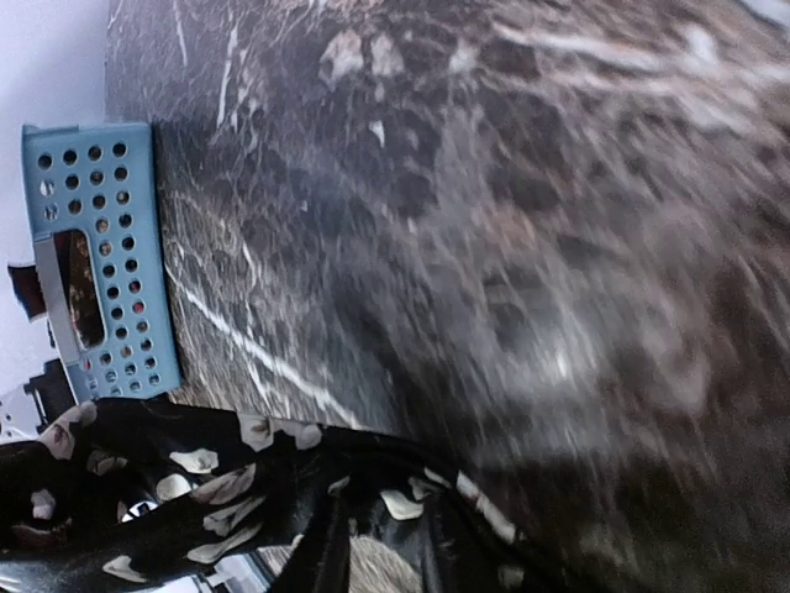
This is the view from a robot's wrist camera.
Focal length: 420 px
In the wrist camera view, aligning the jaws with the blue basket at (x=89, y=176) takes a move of 17.3 cm left and 6.5 cm up.
